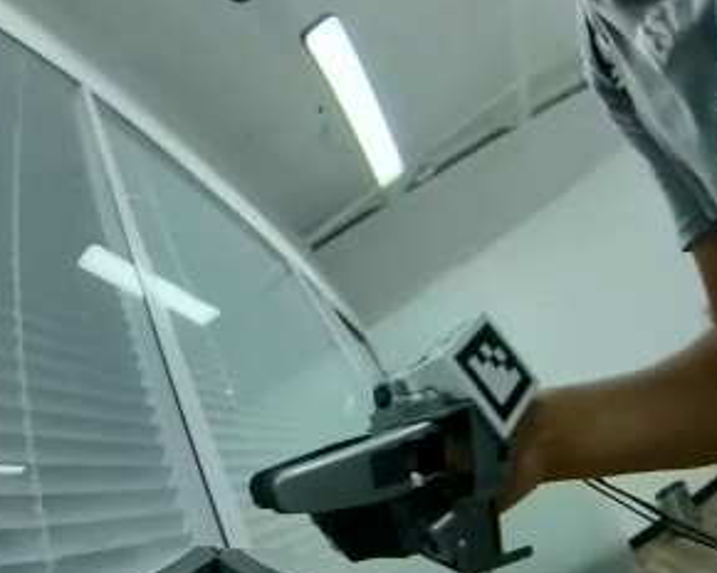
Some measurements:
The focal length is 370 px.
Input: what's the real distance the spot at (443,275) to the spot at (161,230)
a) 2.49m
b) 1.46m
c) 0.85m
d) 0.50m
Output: a)
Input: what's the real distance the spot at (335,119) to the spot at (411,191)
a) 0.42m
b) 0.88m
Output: b)
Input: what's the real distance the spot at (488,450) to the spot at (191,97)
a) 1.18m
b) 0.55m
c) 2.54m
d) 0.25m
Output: c)
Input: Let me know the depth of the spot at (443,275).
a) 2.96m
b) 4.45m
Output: a)
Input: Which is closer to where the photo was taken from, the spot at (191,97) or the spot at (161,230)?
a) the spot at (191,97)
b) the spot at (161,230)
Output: b)
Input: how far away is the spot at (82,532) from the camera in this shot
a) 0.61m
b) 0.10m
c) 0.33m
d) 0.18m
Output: d)
